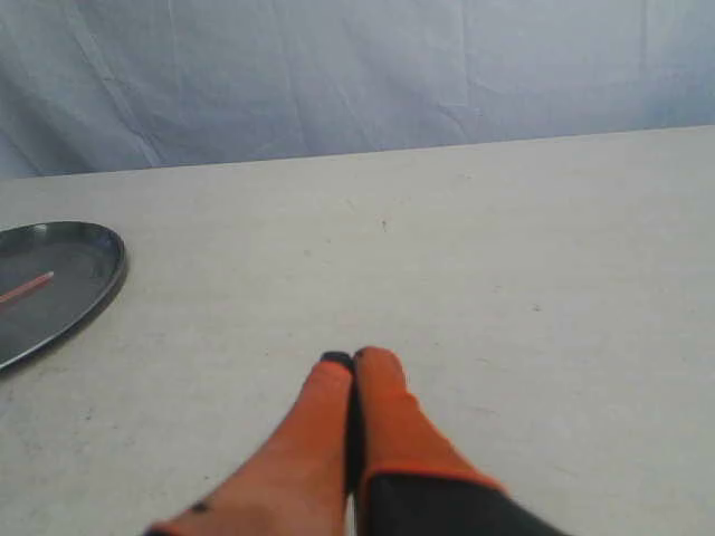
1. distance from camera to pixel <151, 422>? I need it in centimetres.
roughly 36.5 centimetres
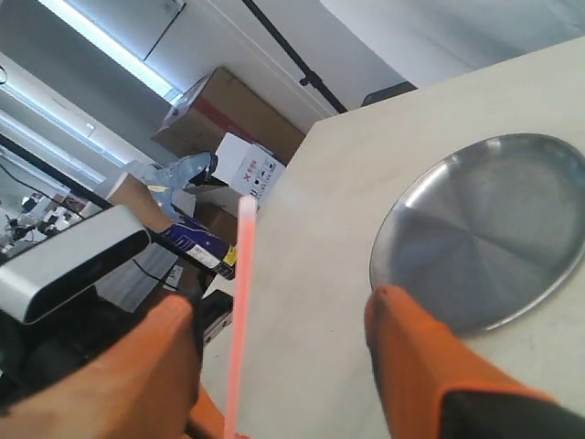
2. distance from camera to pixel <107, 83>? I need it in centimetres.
roughly 318.2 centimetres
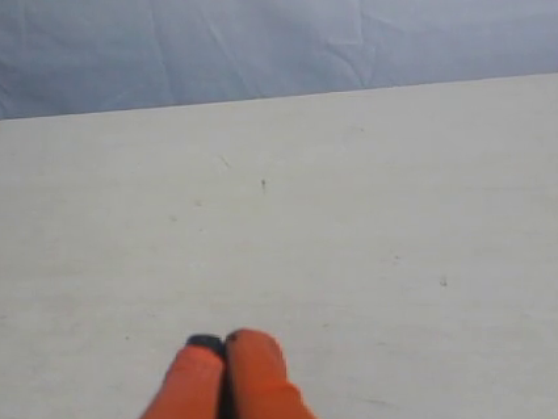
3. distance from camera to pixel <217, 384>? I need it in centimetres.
roughly 9.5 centimetres
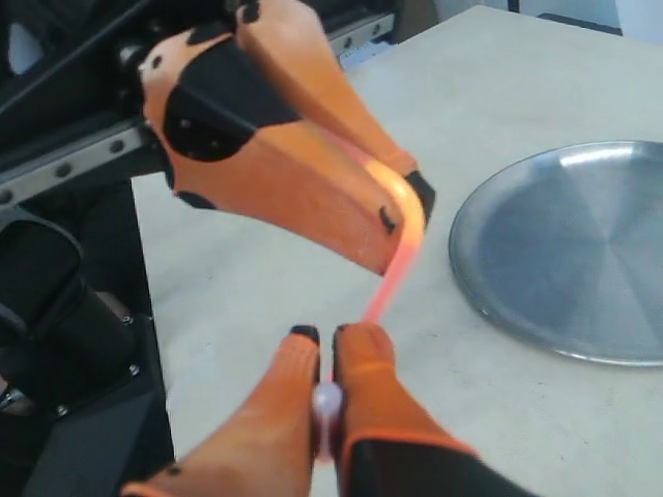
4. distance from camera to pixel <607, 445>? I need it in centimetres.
roughly 32.4 centimetres
